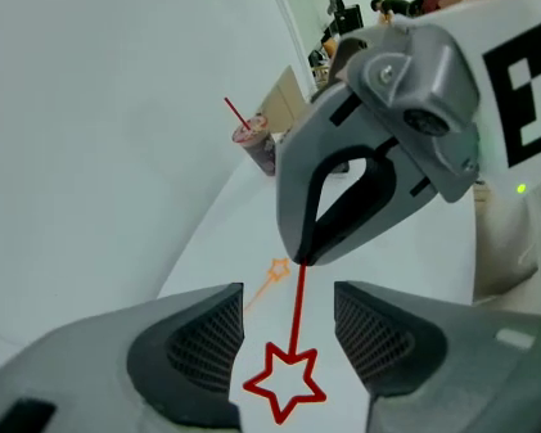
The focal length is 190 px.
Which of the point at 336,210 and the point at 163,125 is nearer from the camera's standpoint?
the point at 336,210

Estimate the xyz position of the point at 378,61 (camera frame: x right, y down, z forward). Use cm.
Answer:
(5.1, -7.4, 6.6)

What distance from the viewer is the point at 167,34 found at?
0.417 meters

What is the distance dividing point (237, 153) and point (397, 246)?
0.683m

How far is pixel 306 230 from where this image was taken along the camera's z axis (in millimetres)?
130

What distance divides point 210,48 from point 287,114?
24.03 inches

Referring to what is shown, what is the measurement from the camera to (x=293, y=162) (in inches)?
4.24

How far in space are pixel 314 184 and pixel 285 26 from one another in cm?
155.8

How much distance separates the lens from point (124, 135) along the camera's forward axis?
41.2 cm

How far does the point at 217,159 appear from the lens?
69.7 centimetres

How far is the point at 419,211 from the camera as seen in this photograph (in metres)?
0.289

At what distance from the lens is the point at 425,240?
0.865 feet

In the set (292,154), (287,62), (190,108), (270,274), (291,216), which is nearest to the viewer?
(292,154)

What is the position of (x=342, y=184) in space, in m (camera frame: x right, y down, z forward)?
(0.154, -0.067, 0.392)

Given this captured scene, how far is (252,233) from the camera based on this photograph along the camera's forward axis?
1.433ft

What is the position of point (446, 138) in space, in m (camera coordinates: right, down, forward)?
(0.102, -0.043, 0.080)

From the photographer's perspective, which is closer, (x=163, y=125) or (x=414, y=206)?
(x=414, y=206)

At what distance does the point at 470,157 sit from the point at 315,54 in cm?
305.6

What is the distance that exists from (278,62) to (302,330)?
1.298 m

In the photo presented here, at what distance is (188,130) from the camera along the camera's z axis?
0.570 metres

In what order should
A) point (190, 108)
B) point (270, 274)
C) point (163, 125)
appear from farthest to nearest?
point (190, 108) > point (163, 125) > point (270, 274)

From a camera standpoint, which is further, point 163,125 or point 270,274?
point 163,125

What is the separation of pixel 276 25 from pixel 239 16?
1.378ft
